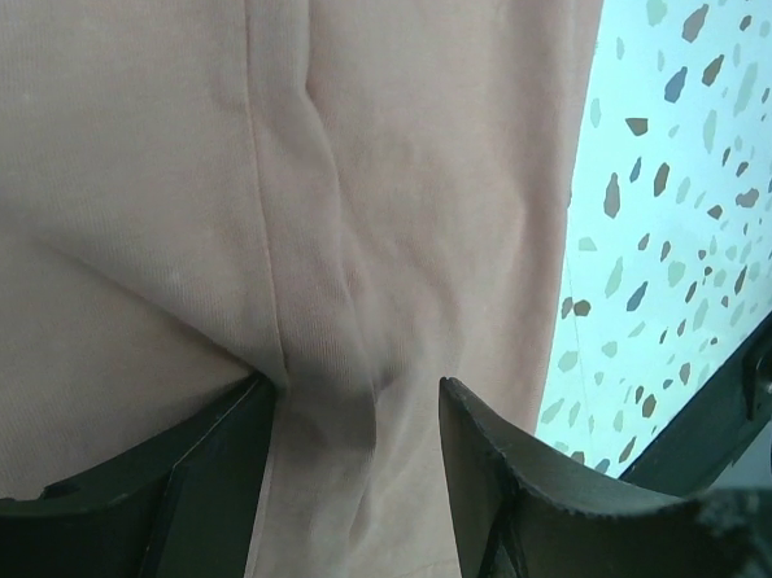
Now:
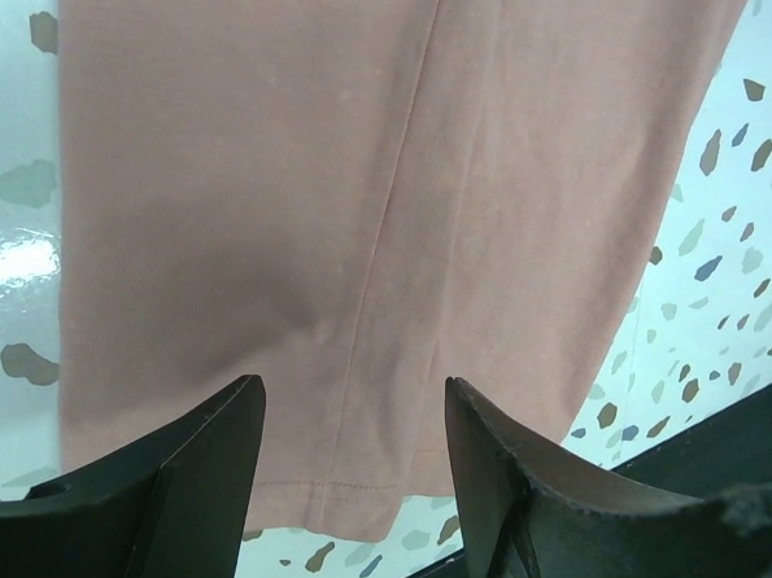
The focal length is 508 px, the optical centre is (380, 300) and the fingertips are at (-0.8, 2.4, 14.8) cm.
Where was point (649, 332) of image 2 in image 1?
[596, 375]
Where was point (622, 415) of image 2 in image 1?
[590, 456]
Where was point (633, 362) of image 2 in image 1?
[588, 407]
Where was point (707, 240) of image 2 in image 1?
[630, 273]
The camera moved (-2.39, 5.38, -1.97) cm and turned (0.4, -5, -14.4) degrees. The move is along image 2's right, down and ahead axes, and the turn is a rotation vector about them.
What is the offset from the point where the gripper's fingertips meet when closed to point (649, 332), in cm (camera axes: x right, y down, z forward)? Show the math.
Same point in image 1: (596, 375)
Lens distortion: small
Without the rotation = (596, 375) rotated by (-0.4, 5, 14.4) degrees = (623, 441)
Shift in y = 441 - 332 = 109 px
Pixels from centre = 441 - 300 = 141 px
Depth = (focal length × move down - pixels from centre × move ahead) / shift = (508 × 5.38 - 141 × (-1.97)) / 109 = (2733.04 - (-277.77)) / 109 = 3010.81 / 109 = 27.6 cm
Right of the camera ≈ 14.8 cm
Down from the camera ≈ 1.7 cm
From the fingertips = (right, down, depth) - fingertips = (14.8, 1.7, 27.6) - (-0.8, 2.4, 14.8) = (15.6, -0.7, 12.8) cm
If I closed now, would that point be between the fingertips? no
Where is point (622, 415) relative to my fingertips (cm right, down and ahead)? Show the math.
Same point in image 1: (590, 456)
Lens distortion: small
Without the rotation = (590, 456) rotated by (-0.4, 5, 14.4) degrees = (596, 521)
Shift in y = 521 - 415 = 106 px
Pixels from centre = 521 - 300 = 221 px
Depth = (focal length × move down - pixels from centre × move ahead) / shift = (508 × 5.38 - 221 × (-1.97)) / 106 = (2733.04 - (-435.37)) / 106 = 3168.41 / 106 = 29.9 cm
Right of the camera = (x - centre x) × depth / focal length = (622 - 380) × 29.9 / 508 = 14.2 cm
Down from the camera = (y - centre y) × depth / focal length = (415 - 300) × 29.9 / 508 = 6.8 cm
From the fingertips = (right, down, depth) - fingertips = (14.2, 6.8, 29.9) - (-0.8, 2.4, 14.8) = (15.0, 4.4, 15.1) cm
If I closed now, would that point be between the fingertips? no
